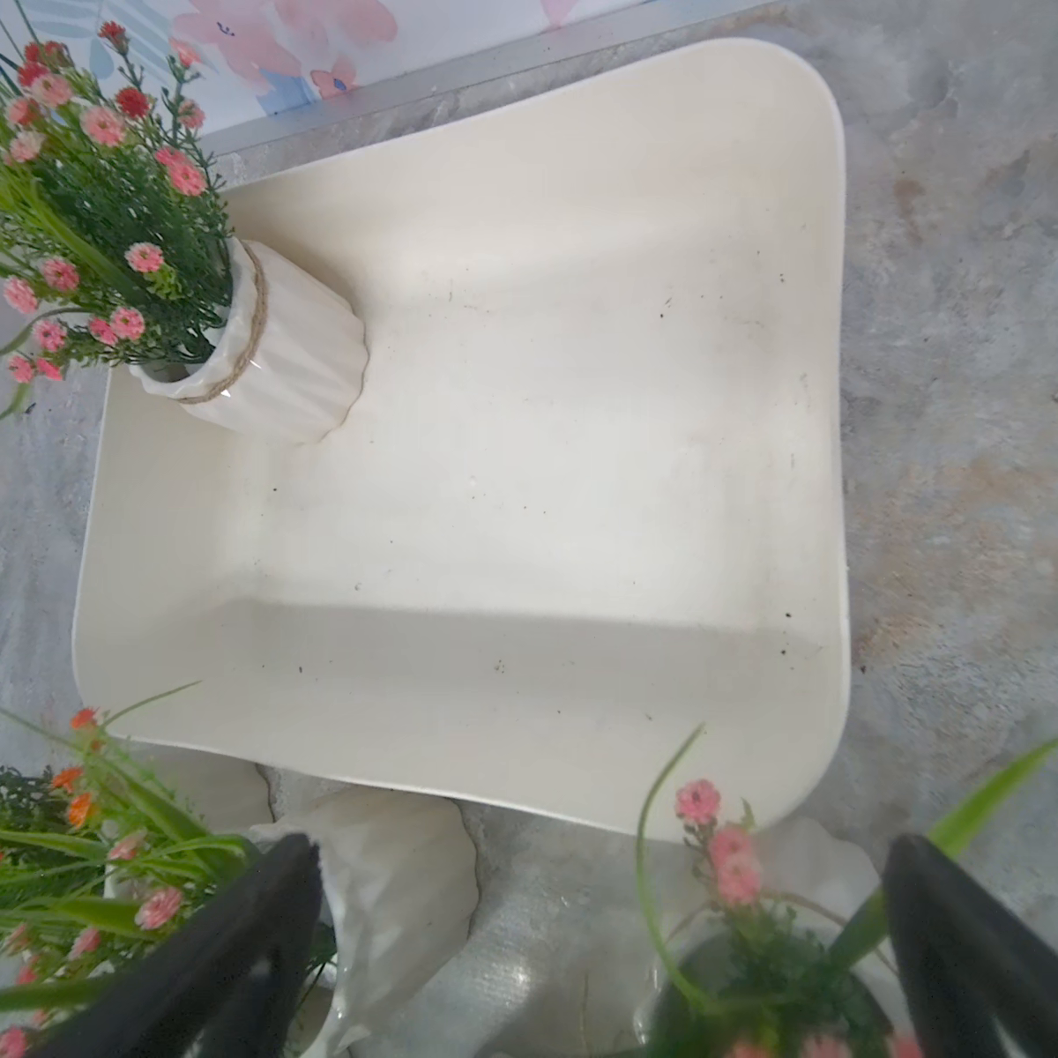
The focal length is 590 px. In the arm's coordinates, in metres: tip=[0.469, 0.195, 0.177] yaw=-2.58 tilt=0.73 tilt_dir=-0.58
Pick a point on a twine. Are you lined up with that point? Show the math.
Twine: pixel (262, 295)
Going straight down, the gripper lands at: (684, 802)
Error right in the image: about -0.208 m
Error up in the image: about 0.183 m
Image right, in the arm's axes = (cos(yaw), sin(yaw)) = (cos(-2.58), sin(-2.58)) = (-0.846, -0.533)
Image up, in the arm's axes = (-sin(yaw), cos(yaw)) = (0.533, -0.846)
Move = error right * image right + error up * image up = -0.208 * (-0.846, -0.533) + 0.183 * (0.533, -0.846) = (0.274, -0.044) m
Goal = tip + move = (0.469, 0.195) + (0.274, -0.044) = (0.743, 0.151) m
Length of the move = sqrt(0.274^2 + (-0.044)^2) = 0.278 m
Lined up (within 0.02 m)? 0.278 >= 0.02, so no
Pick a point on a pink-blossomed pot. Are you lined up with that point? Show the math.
Pink-blossomed pot: pixel (279, 380)
Going straight down, the gripper lands at: (684, 802)
Error right in the image: about -0.219 m
Error up in the image: about 0.155 m
Image right, in the arm's axes = (cos(yaw), sin(yaw)) = (cos(-2.58), sin(-2.58)) = (-0.846, -0.533)
Image up, in the arm's axes = (-sin(yaw), cos(yaw)) = (0.533, -0.846)
Move = error right * image right + error up * image up = -0.219 * (-0.846, -0.533) + 0.155 * (0.533, -0.846) = (0.268, -0.014) m
Goal = tip + move = (0.469, 0.195) + (0.268, -0.014) = (0.737, 0.181) m
Length of the move = sqrt(0.268^2 + (-0.014)^2) = 0.268 m
Lined up (within 0.02 m)? 0.268 >= 0.02, so no
